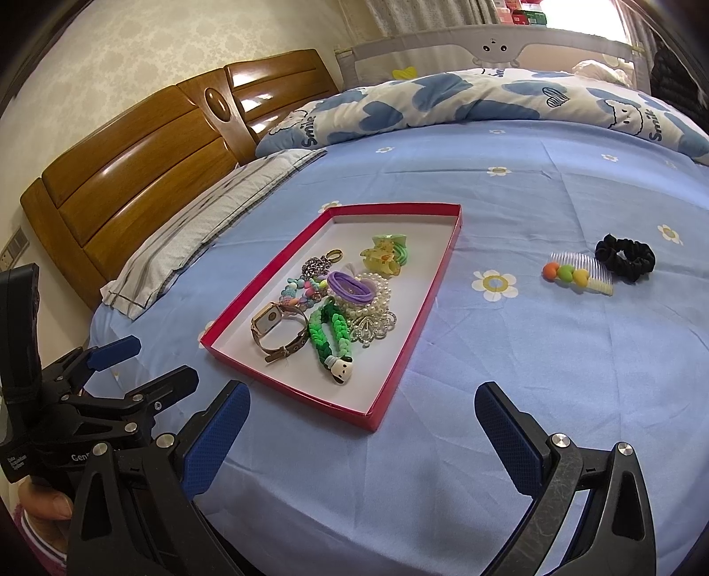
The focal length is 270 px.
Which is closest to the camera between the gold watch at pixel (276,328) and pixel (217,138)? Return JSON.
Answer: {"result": "gold watch at pixel (276,328)"}
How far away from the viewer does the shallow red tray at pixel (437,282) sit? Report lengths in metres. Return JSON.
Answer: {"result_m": 0.25}
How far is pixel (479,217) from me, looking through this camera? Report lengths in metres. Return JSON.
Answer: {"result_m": 0.33}
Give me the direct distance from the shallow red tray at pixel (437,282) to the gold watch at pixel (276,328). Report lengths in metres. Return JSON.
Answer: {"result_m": 0.17}
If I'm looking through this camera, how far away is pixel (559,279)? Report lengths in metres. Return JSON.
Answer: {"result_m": 0.22}
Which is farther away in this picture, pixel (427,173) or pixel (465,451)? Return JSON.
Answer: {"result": "pixel (427,173)"}
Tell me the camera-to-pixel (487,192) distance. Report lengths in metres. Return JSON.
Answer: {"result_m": 0.37}
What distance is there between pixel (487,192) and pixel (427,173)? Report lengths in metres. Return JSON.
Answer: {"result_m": 0.14}
